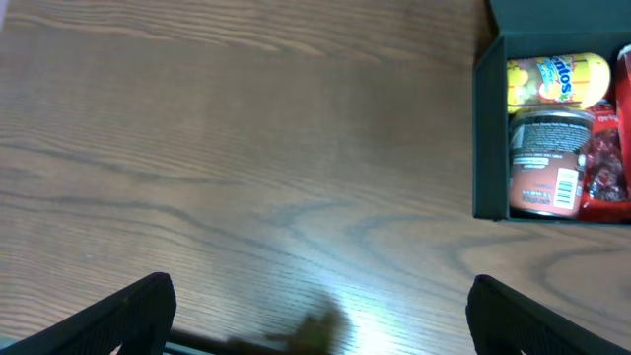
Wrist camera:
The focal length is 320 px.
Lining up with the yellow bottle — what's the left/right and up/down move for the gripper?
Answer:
You'd go 239 mm right and 21 mm up.
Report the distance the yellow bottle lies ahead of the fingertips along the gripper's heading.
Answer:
About 257 mm.
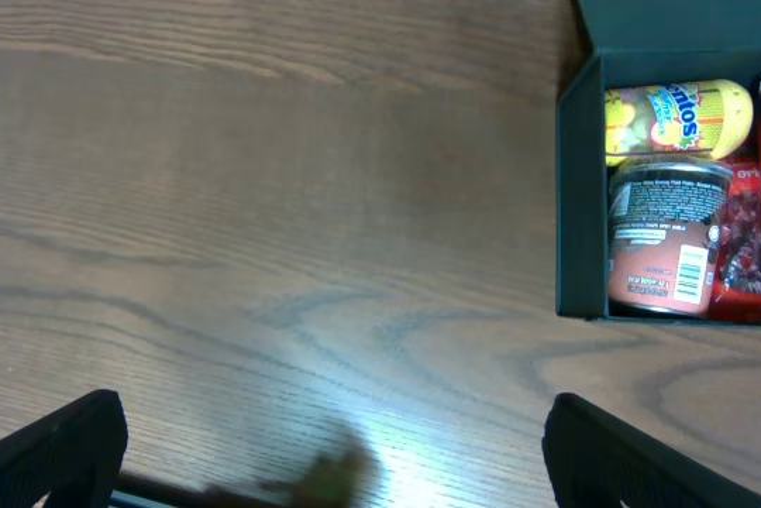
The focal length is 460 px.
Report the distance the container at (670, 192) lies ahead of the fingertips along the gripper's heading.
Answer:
About 219 mm.
